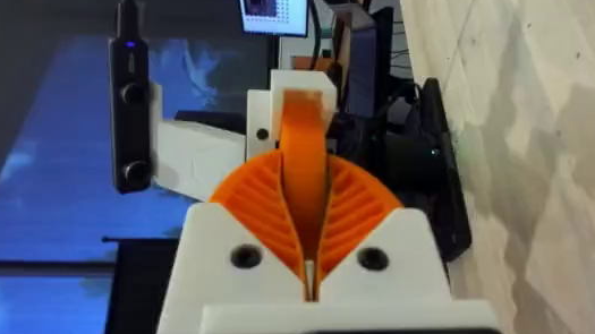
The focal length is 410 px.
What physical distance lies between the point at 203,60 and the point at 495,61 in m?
2.400

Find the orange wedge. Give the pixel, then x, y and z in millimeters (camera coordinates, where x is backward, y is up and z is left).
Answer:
(304, 170), at (-150, -1, -2)

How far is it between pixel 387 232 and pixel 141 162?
0.264 metres

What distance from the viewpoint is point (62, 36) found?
8.199ft

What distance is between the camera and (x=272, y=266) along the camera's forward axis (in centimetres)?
11.2

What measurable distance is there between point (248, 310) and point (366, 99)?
2.518ft

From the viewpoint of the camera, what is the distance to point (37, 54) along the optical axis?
2.474m

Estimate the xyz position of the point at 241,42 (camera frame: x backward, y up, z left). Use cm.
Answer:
(-256.9, 78.4, 34.8)

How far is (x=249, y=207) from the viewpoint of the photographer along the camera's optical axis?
133 millimetres

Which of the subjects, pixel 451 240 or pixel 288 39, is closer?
pixel 451 240

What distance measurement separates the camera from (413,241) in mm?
119

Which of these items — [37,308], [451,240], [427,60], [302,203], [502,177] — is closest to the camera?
[302,203]

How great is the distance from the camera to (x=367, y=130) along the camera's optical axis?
0.400 metres

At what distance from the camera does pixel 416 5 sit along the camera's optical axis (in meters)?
0.560

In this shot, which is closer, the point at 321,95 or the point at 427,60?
the point at 321,95

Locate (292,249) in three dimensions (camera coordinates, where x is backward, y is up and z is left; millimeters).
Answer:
(-121, -24, 1)

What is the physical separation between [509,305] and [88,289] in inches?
92.92

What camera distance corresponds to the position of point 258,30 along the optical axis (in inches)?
82.75
